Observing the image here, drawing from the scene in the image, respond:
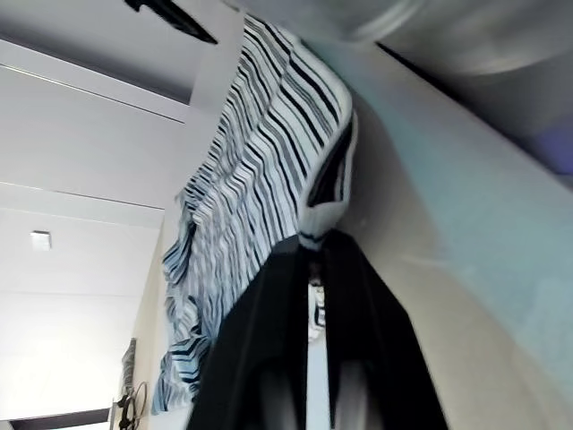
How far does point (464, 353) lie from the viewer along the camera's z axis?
10.2 cm

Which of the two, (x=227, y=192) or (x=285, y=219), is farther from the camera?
(x=227, y=192)

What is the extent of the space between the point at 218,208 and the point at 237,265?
11.1 cm

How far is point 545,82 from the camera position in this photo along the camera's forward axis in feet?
0.318

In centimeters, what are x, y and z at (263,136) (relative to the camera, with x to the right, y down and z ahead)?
(-2.9, -7.8, 22.7)

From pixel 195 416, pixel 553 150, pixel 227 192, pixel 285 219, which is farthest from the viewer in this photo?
pixel 227 192

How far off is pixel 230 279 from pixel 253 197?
0.245 feet

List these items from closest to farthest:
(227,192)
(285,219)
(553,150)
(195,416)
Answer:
(195,416)
(553,150)
(285,219)
(227,192)

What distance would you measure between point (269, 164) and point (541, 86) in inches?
6.31

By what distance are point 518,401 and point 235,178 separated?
0.257 meters

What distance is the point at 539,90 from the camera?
98 mm

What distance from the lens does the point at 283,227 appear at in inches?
7.01

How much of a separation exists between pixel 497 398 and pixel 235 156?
26.9 centimetres

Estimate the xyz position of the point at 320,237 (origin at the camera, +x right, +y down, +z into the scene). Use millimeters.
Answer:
(7, 3, 83)

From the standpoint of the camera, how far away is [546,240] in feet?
0.287

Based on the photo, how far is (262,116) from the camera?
23.7 cm

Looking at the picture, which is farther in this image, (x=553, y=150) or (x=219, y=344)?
(x=553, y=150)

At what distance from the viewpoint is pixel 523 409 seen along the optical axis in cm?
8.6

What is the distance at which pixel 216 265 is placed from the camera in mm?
290

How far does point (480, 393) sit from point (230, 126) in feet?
1.021

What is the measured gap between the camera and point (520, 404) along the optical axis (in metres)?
0.087

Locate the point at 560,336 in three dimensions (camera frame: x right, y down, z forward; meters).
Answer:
(0.080, 0.033, 0.082)

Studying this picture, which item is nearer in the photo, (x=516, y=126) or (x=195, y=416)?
(x=195, y=416)
